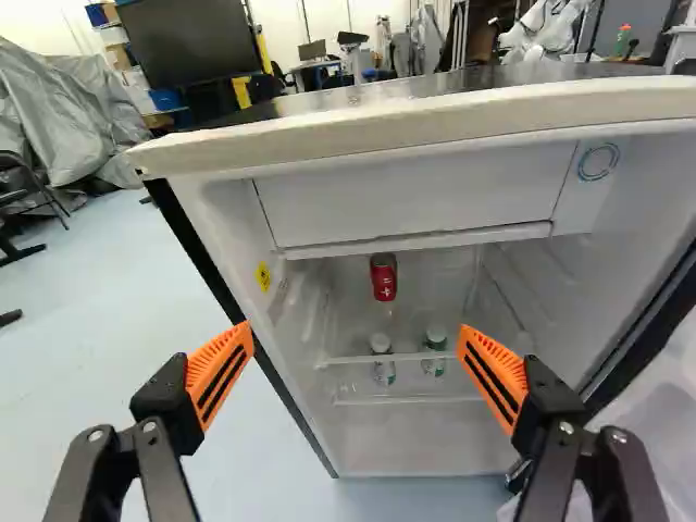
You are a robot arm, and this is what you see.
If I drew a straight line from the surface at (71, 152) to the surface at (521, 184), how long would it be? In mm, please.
4115
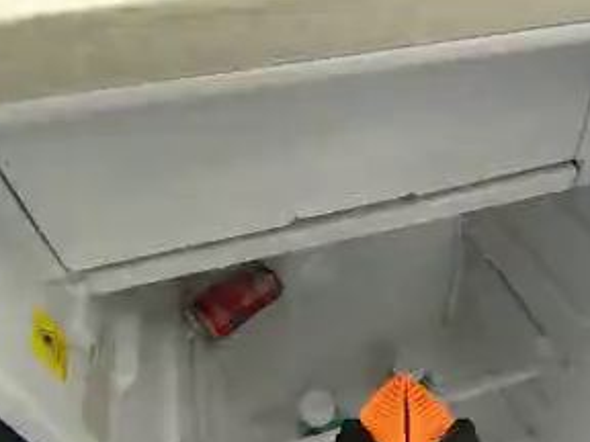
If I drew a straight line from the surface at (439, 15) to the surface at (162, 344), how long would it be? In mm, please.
396
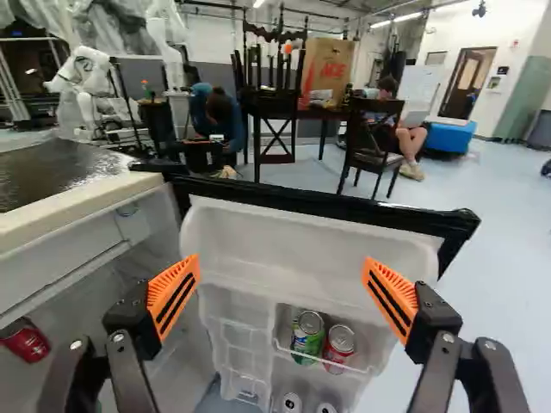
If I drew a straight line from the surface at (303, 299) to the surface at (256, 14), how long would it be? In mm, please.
7996
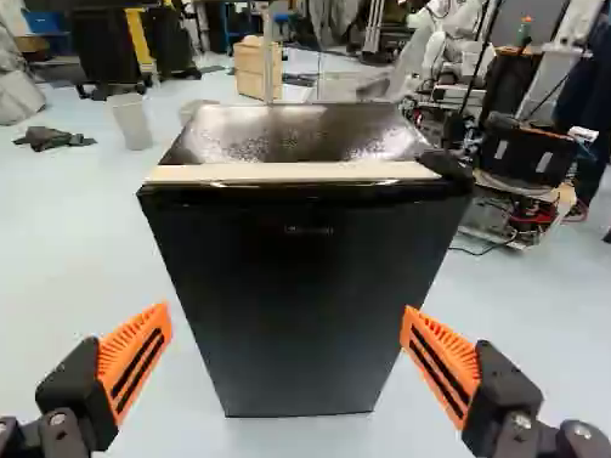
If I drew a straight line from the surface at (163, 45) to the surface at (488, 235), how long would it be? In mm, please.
5198
